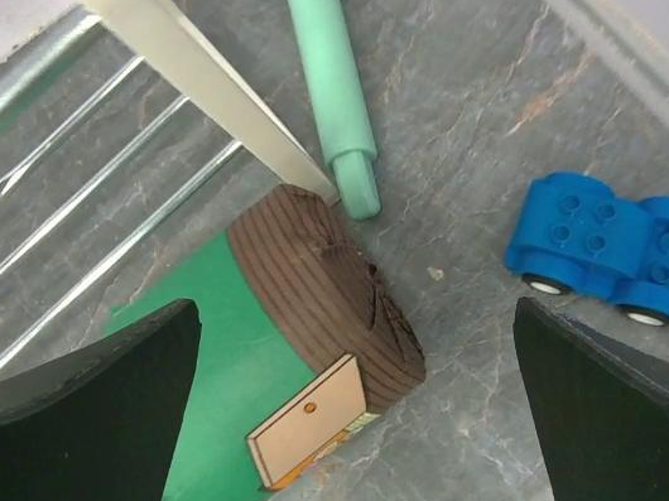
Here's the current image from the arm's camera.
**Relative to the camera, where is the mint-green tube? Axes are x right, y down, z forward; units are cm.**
[-1.3, -7.1, 31.9]

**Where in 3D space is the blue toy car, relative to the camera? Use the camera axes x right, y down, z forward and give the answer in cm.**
[12.5, 0.2, 24.9]

